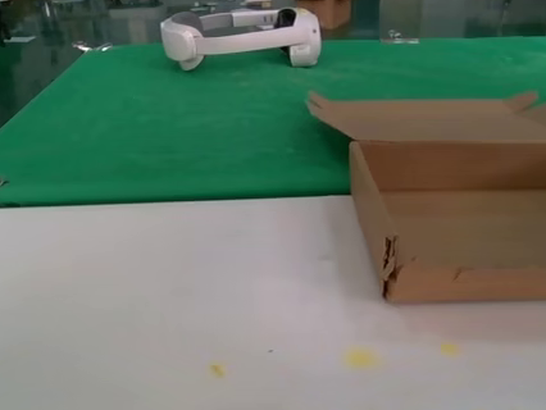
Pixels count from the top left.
Input: I want to know how far the spot at pixel (x=500, y=115) is from the camera. Use cm.
Output: 66.2 centimeters
Input: Which is further into the scene, the spot at pixel (x=121, y=176) or the spot at pixel (x=128, y=251)?
Output: The spot at pixel (x=121, y=176)
Input: How far off is the spot at pixel (x=196, y=155) from the spot at pixel (x=121, y=176), in cm?
Output: 9.6 centimeters
Input: Checking: how far is the spot at pixel (x=496, y=270) from my camera right now, in cm?
Output: 35.1 centimeters
Input: Tell me the distance between the camera and the spot at pixel (x=196, y=155). Use cm.
Output: 63.5 centimeters
Input: Depth reading at the spot at pixel (x=532, y=395), in cm?
Output: 30.6 centimeters
Input: I want to know how far the spot at pixel (x=119, y=214) is from the camera. Use cm.
Output: 51.8 centimeters
